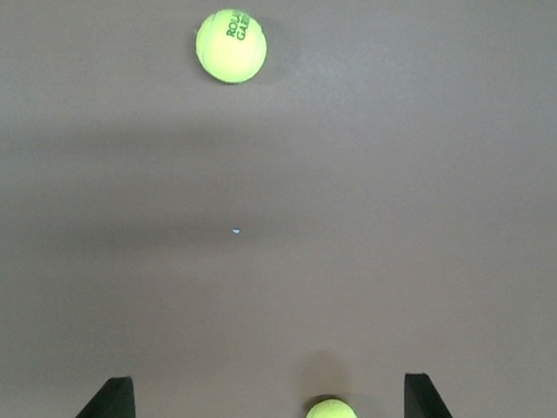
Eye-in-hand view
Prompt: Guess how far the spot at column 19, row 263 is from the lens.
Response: ~0.527 metres

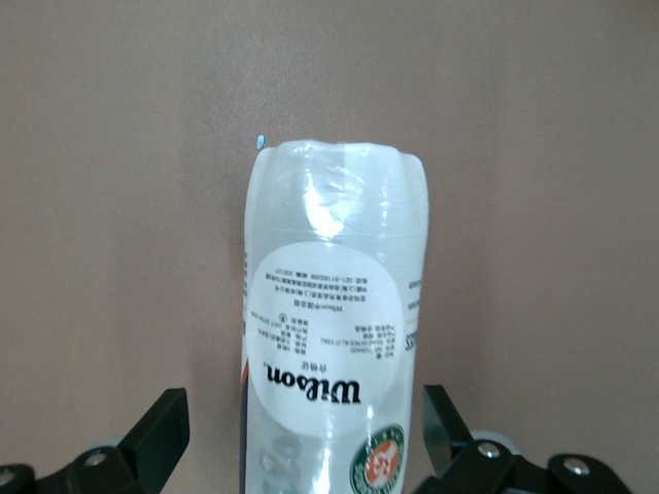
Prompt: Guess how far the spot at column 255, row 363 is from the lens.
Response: ~0.149 metres

